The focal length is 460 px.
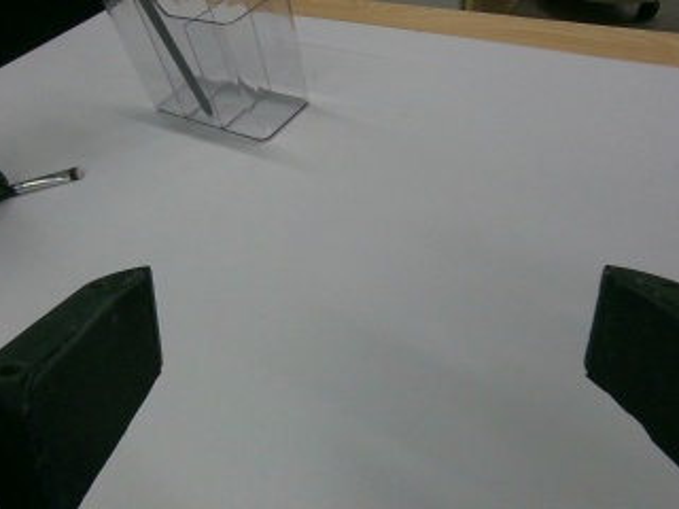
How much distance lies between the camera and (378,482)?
177mm

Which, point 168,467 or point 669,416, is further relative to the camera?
point 168,467

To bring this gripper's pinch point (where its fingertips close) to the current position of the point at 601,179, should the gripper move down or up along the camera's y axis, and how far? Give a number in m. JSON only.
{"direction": "up", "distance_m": 0.050}

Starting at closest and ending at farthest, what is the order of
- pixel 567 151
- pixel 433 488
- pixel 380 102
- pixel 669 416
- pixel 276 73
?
pixel 669 416 → pixel 433 488 → pixel 567 151 → pixel 276 73 → pixel 380 102

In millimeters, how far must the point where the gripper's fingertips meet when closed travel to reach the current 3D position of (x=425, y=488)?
105

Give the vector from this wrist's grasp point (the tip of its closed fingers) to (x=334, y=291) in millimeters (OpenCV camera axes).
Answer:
(-9, 13, 126)

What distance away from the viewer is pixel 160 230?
0.941ft

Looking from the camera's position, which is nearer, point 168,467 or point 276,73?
point 168,467

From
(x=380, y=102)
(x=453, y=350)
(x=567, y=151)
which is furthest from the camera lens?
(x=380, y=102)

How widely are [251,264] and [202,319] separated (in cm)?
4.1

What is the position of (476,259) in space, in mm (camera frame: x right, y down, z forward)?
(71, 3, 241)

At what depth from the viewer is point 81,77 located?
0.449 meters

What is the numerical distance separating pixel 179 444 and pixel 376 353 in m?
0.095

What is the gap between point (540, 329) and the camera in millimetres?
210

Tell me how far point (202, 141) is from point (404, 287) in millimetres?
203

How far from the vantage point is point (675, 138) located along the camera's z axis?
28.0 centimetres

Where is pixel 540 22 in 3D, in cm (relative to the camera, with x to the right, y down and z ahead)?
(19.0, -22.0, 43.8)

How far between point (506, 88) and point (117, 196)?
288 millimetres

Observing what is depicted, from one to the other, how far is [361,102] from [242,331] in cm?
20.6

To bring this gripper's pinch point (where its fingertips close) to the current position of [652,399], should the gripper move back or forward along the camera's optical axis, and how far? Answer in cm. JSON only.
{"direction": "back", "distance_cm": 3.4}

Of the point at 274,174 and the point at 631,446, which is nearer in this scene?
the point at 631,446

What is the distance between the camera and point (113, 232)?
0.957ft

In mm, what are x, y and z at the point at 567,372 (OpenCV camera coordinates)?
(96, 50, 196)

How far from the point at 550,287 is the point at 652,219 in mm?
73

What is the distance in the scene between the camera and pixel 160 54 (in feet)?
1.056

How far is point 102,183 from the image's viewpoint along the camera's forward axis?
0.327 metres

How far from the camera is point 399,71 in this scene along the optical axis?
0.374 meters
